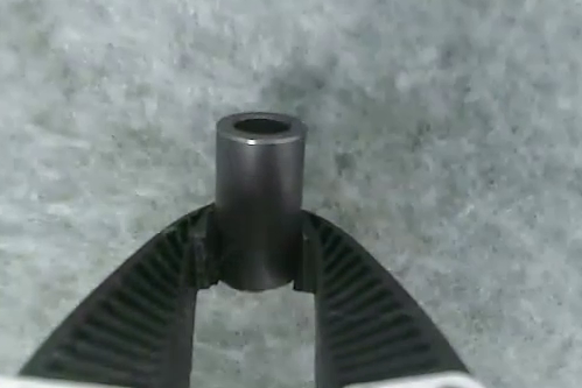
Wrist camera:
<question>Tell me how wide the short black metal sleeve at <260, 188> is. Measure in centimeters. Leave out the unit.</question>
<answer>1.9</answer>
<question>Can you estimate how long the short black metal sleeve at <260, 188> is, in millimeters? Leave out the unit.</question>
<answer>40</answer>
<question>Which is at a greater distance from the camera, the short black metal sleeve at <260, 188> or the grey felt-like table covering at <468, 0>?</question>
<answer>grey felt-like table covering</answer>
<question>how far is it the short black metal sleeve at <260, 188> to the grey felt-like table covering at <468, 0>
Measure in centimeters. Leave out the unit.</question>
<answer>7.3</answer>
